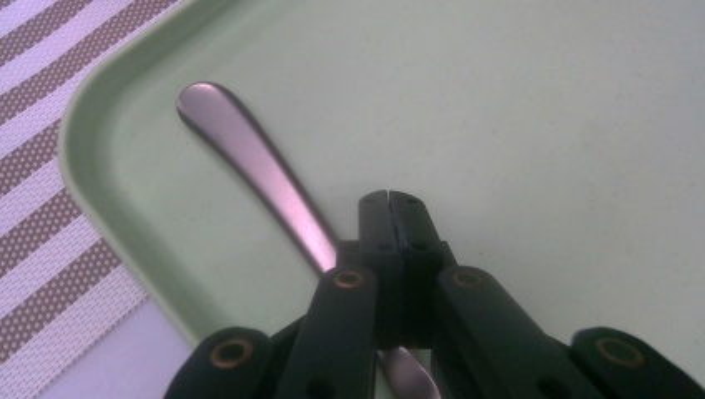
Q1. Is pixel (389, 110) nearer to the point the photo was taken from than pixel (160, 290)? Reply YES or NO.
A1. NO.

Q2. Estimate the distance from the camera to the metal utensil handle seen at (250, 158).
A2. Approx. 0.119 meters.

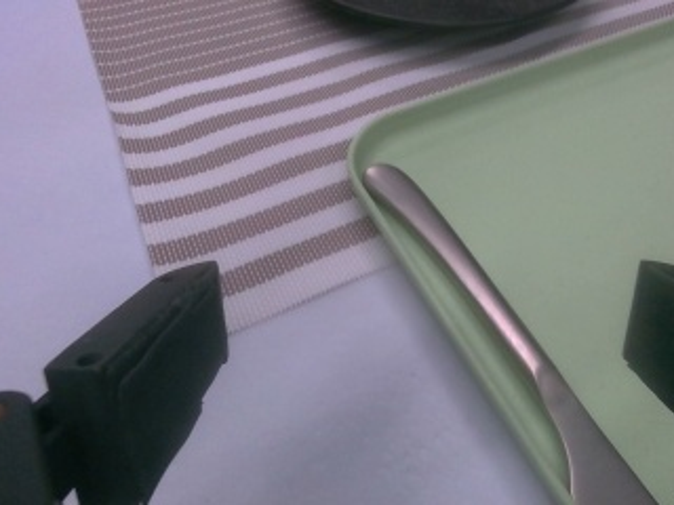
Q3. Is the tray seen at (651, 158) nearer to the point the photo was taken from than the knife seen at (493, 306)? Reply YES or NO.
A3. NO.

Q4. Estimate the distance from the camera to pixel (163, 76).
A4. Approx. 0.254 meters.

